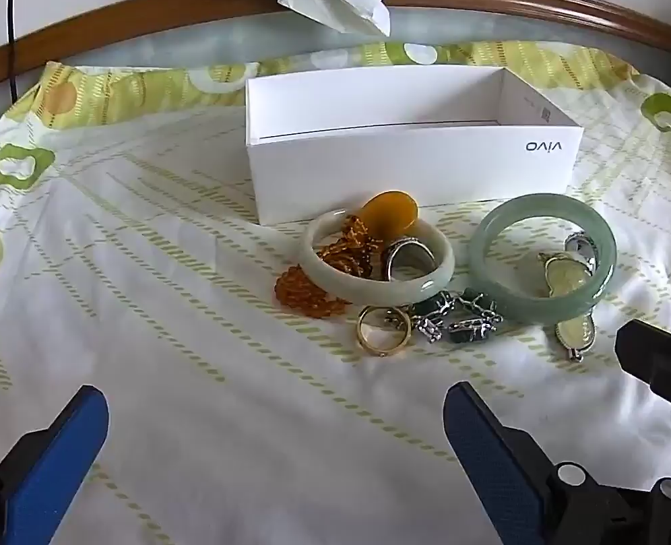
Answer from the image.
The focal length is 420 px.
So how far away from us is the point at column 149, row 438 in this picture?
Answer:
The camera is 5.0 in from the point at column 149, row 438.
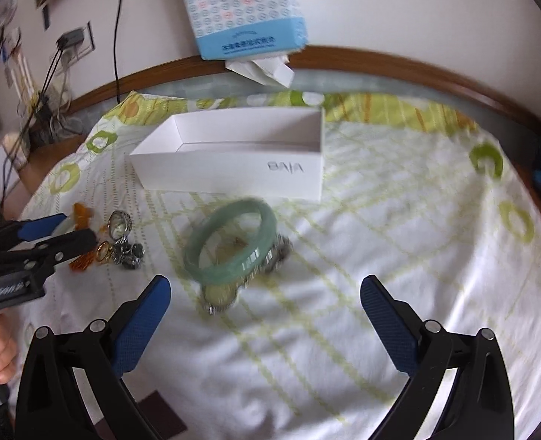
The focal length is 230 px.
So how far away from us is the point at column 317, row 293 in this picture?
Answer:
The camera is 5.3 in from the point at column 317, row 293.
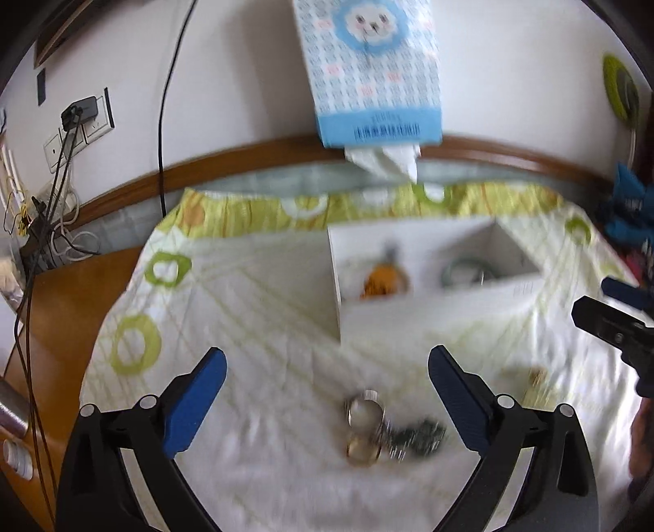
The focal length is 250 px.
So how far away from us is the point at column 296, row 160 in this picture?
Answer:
The camera is 12.2 in from the point at column 296, row 160.
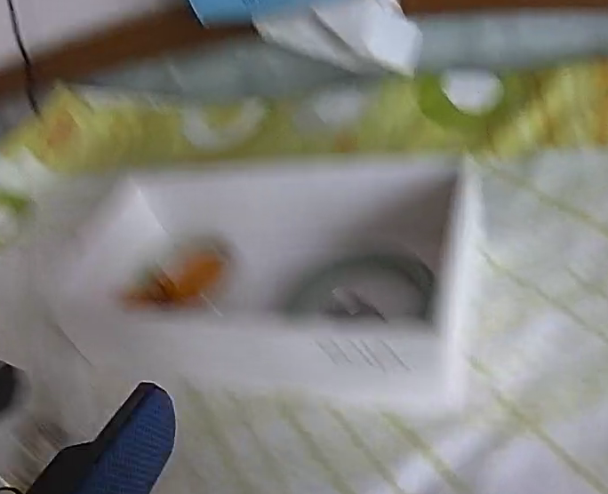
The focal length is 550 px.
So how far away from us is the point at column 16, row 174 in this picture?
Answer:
The camera is 16.8 in from the point at column 16, row 174.
